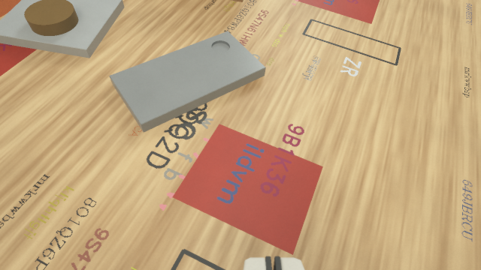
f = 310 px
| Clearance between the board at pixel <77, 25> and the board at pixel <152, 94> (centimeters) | 4.4 cm |
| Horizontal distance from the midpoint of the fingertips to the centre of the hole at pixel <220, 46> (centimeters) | 22.6 cm |
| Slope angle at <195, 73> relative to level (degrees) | 0° |
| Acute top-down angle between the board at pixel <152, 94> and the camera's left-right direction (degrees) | 36° |
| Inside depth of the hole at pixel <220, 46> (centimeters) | 0.3 cm |
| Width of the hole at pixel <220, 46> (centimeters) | 1.8 cm |
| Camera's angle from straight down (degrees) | 35° |
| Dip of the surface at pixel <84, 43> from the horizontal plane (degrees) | 1° |
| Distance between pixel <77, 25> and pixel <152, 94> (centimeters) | 12.5 cm |
